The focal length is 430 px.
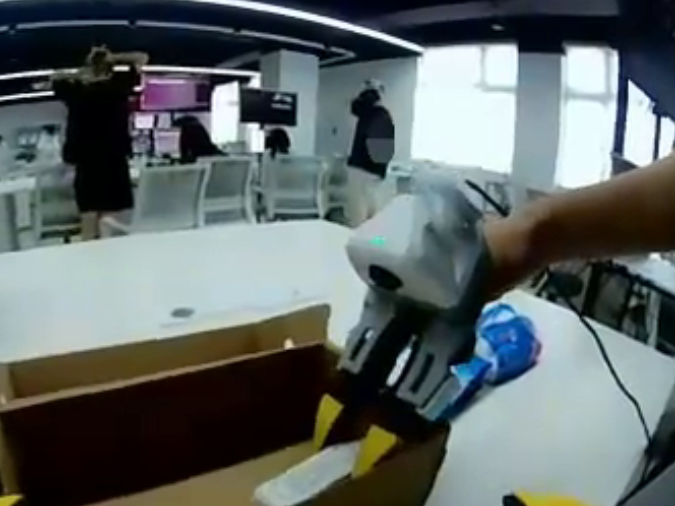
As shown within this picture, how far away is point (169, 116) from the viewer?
11.033 ft

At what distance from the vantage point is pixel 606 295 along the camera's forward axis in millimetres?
2294

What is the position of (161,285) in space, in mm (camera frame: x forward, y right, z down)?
(730, -316, 54)

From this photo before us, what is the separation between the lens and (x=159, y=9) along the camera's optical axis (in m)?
4.44

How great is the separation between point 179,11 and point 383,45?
9.964ft

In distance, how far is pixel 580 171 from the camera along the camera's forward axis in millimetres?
4460

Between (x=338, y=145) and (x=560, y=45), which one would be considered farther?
(x=338, y=145)

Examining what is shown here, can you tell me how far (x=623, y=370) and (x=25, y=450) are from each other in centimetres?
77.3

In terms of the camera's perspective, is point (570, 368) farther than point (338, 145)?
No

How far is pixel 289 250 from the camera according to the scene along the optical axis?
3.383 feet

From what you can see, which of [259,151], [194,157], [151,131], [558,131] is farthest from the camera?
[558,131]

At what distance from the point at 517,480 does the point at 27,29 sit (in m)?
5.98

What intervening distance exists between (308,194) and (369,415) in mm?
3461

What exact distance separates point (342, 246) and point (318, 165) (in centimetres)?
266.1

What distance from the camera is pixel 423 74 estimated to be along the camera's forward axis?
5.95 metres

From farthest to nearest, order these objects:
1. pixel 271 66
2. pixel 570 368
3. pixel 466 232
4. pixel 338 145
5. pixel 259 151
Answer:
pixel 338 145 > pixel 271 66 > pixel 259 151 > pixel 570 368 > pixel 466 232

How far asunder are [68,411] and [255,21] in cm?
613.9

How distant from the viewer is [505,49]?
4949 mm

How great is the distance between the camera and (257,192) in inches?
137.76

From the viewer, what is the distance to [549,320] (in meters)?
0.75

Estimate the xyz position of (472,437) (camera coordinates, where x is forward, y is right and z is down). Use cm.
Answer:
(39.6, 14.4, 18.2)

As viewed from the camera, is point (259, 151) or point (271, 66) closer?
point (259, 151)

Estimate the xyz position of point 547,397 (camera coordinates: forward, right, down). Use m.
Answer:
(0.483, 0.277, 0.172)
